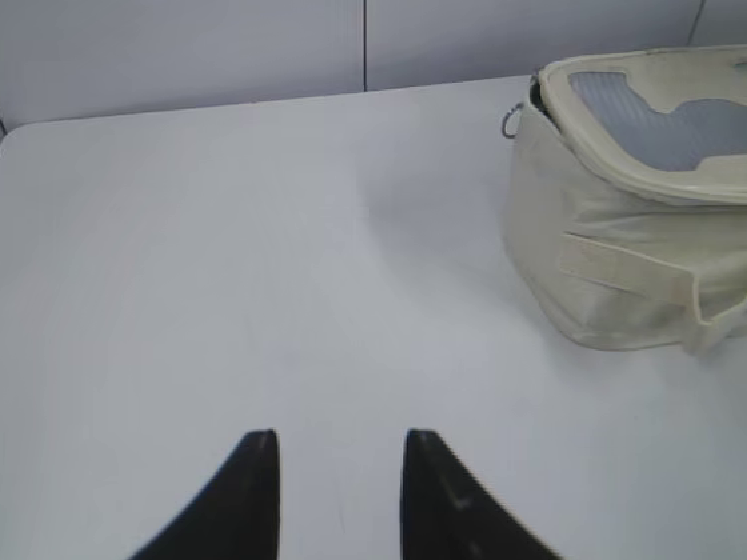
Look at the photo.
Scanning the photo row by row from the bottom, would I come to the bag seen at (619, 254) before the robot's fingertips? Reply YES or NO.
NO
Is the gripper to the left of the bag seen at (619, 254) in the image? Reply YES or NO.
YES
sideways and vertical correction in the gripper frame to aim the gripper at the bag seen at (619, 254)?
right by 17.2 cm, down by 4.1 cm
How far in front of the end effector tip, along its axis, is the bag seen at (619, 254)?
28.0 cm
